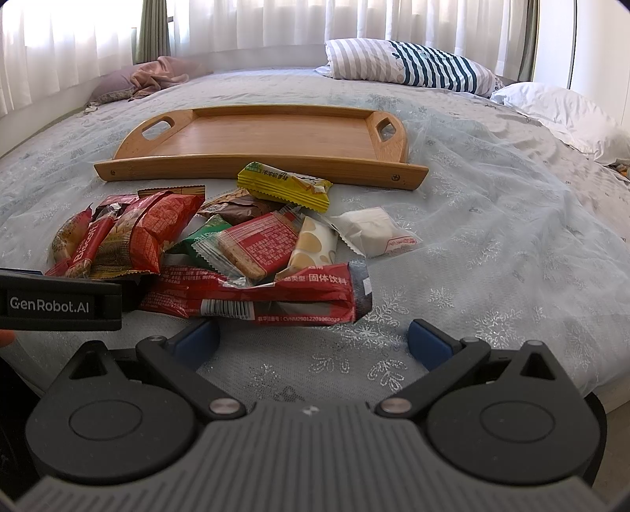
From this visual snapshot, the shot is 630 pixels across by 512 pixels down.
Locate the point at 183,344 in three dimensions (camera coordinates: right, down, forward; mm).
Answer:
(-46, 34, 96)

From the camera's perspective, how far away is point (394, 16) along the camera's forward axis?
1.22m

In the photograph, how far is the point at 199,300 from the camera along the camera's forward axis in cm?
14.1

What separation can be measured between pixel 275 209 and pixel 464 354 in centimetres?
16.5

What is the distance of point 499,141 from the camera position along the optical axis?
1.543 ft

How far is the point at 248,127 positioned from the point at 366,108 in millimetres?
231

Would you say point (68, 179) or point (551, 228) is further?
point (68, 179)

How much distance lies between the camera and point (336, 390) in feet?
0.40

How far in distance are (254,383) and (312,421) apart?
0.08m

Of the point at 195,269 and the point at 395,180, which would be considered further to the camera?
the point at 395,180

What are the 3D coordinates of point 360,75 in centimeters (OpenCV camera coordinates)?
(20.2, -72.5, 105.4)

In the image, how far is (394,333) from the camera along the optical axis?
142 mm

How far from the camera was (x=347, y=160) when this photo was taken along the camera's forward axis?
0.26 metres

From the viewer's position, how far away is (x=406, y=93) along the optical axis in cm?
85.7

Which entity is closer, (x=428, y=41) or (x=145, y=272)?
(x=145, y=272)

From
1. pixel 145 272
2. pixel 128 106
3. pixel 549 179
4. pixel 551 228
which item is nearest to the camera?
pixel 145 272

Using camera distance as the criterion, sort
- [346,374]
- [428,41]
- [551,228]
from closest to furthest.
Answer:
[346,374] → [551,228] → [428,41]

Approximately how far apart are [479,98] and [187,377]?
144.4 cm

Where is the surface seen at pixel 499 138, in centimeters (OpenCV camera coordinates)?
(39.1, -23.3, 49.1)

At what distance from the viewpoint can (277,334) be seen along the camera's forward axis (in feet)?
0.47

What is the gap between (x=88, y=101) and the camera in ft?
3.32

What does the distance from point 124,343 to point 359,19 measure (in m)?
1.80

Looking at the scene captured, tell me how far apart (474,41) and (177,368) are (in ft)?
6.57
